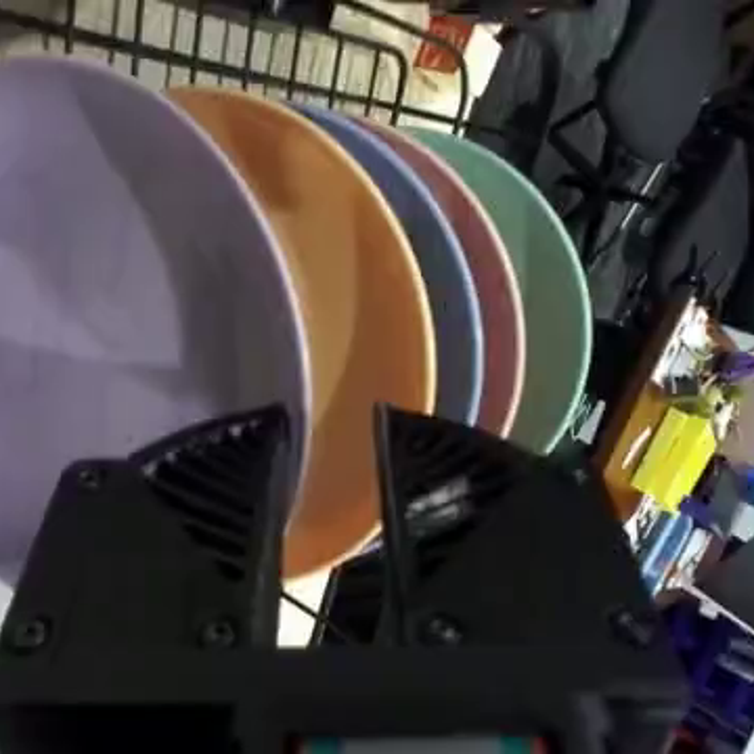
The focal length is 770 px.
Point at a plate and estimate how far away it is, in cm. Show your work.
Location: (551, 281)
Edge pixels: (476, 145), (570, 422)
Size in pixels = √((570 - 476)² + (422 - 145)²) = 293 px
Real size ≈ 12.1 cm
Depth = focal length · real size / size in pixels = 770 · 12.1 / 293 = 31.8 cm
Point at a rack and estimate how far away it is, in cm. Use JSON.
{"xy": [267, 42], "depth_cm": 34.7}
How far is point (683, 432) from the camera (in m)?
1.46
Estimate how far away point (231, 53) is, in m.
0.34
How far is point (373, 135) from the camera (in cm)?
27.4
